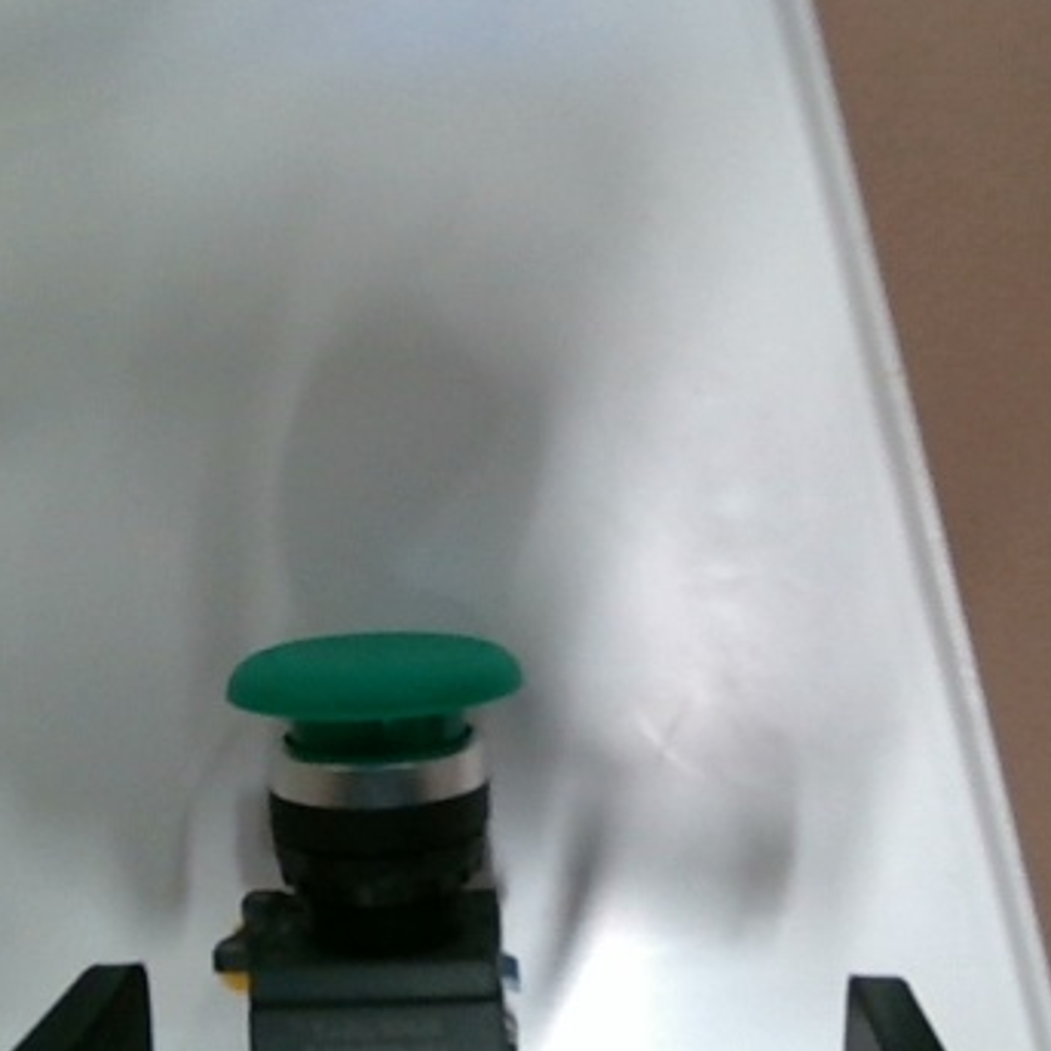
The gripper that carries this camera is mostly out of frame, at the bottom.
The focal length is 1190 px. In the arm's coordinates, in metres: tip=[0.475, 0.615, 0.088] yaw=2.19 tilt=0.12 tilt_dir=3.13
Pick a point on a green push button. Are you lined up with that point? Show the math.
Green push button: at (372, 936)
Where the gripper would land: (508, 1003)
Offset right in the picture: about -0.017 m
Offset up in the picture: about 0.014 m
Picture right, in the arm's axes = (cos(yaw), sin(yaw)) = (cos(2.19), sin(2.19)) = (-0.580, 0.814)
Picture up, in the arm's axes = (-sin(yaw), cos(yaw)) = (-0.814, -0.580)
Move = offset right * picture right + offset up * picture up = -0.017 * (-0.580, 0.814) + 0.014 * (-0.814, -0.580) = (-0.002, -0.022) m
New position = tip + move = (0.475, 0.615) + (-0.002, -0.022) = (0.473, 0.593) m
Distance to move = sqrt((-0.002)^2 + (-0.022)^2) = 0.022 m
Lined up (within 0.02 m)? 0.022 >= 0.02, so no
